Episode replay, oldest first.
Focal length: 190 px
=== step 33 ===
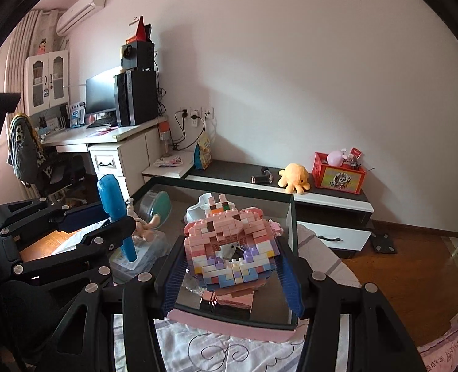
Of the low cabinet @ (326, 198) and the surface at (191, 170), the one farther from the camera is the surface at (191, 170).
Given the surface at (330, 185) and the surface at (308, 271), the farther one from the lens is the surface at (330, 185).
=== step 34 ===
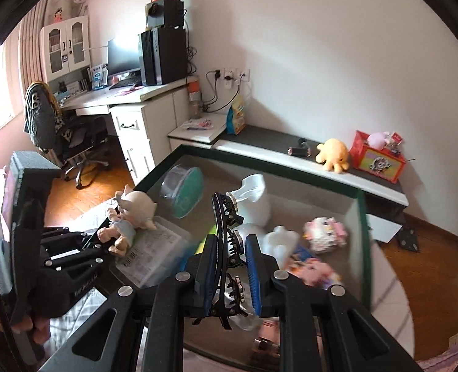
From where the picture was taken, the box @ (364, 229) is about 17.1 centimeters away.
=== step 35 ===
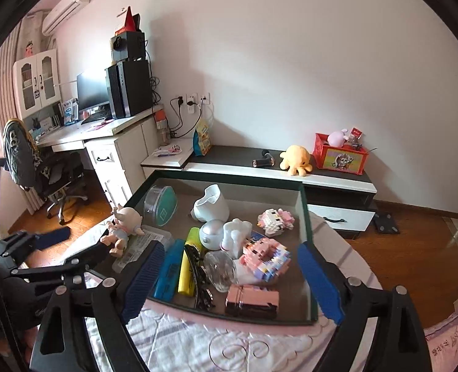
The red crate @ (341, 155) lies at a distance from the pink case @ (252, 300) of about 106.8 centimeters.
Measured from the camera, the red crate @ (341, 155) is 96.3 centimeters away.
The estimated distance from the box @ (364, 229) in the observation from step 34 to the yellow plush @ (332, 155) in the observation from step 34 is 77.7 centimeters.
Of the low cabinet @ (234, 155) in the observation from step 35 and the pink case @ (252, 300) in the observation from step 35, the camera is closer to the pink case.
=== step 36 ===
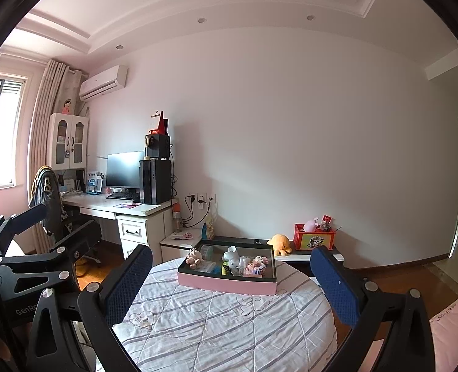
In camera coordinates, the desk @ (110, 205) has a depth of 134.4 centimeters.
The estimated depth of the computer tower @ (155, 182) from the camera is 140.2 centimeters.
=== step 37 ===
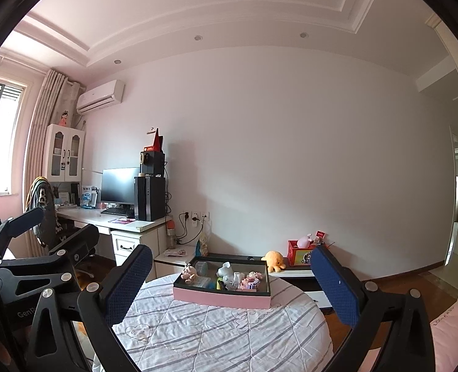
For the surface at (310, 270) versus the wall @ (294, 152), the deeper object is the wall @ (294, 152).
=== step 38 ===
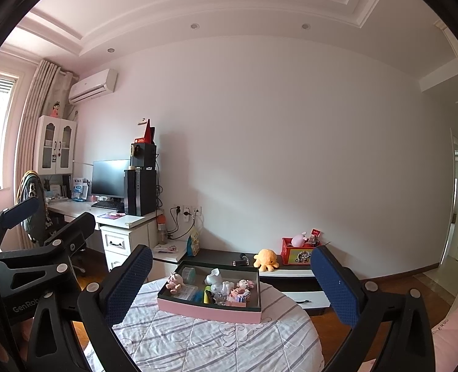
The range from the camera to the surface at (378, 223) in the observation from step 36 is 139.6 centimeters.
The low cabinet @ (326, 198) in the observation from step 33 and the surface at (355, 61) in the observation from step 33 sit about 92.1 centimeters from each other.
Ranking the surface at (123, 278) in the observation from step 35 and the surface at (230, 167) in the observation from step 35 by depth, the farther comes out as the surface at (230, 167) in the observation from step 35.
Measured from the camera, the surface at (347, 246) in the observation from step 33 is 98.9 centimeters away.
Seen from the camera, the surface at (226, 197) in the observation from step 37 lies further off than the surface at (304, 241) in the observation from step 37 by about 25.2 centimeters.
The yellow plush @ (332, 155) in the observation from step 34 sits 83.1 centimeters from the camera.
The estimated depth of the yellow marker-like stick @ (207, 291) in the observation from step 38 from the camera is 48.1 centimeters.
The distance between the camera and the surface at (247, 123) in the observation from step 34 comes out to 121.8 centimeters.
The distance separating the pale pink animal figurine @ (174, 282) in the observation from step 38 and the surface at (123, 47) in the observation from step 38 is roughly 239.8 centimeters.
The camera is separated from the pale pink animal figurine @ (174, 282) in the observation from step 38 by 48.0 centimeters.
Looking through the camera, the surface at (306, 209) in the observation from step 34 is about 25.0 centimeters away.
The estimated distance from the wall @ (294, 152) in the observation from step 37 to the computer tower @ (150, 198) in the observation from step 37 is 126.5 centimeters.
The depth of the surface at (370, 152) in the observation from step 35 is 107.8 centimeters.
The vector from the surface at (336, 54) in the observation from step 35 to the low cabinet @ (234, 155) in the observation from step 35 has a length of 95.1 centimeters.
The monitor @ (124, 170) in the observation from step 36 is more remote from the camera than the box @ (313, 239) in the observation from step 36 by 30.9 centimeters.
